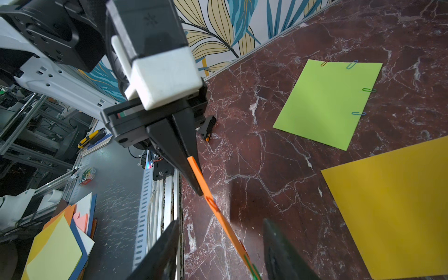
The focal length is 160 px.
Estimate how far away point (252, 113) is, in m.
0.43
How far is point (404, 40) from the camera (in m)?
0.34
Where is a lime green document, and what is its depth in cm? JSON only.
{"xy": [327, 102], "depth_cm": 35.1}
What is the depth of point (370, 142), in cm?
28.2
